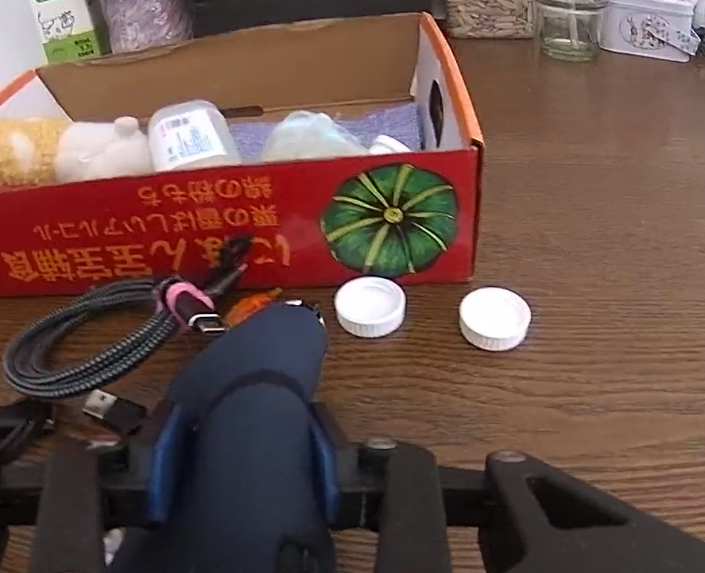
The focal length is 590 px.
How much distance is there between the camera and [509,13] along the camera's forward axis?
0.560m

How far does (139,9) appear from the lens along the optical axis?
0.597 metres

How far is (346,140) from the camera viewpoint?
0.941 ft

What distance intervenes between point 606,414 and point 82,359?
23.3 centimetres

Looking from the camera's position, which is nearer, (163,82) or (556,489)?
(556,489)

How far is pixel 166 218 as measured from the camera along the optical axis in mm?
256

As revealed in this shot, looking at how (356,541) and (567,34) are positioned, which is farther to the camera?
(567,34)

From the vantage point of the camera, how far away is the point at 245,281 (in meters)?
0.281

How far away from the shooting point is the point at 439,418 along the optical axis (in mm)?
222

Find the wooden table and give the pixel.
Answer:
(640, 339)

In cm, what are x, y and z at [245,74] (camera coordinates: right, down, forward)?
(-8.0, -16.8, 44.2)

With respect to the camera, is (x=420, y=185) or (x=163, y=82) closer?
(x=420, y=185)

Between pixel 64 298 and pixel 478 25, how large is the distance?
0.495 m

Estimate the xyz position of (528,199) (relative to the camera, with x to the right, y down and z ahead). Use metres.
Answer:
(0.105, -0.050, 0.336)

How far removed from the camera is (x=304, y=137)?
286 millimetres

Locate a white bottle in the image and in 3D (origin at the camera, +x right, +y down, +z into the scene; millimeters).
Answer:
[191, 137], at (-77, -73, 275)

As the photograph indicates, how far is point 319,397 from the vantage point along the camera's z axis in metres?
0.234

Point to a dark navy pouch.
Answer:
[254,419]

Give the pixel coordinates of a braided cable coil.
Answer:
(91,339)

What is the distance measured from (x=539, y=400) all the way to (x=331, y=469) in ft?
0.478

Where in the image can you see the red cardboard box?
(179,244)

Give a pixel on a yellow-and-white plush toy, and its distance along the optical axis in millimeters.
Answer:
(36, 160), 329 millimeters

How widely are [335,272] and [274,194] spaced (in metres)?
0.051
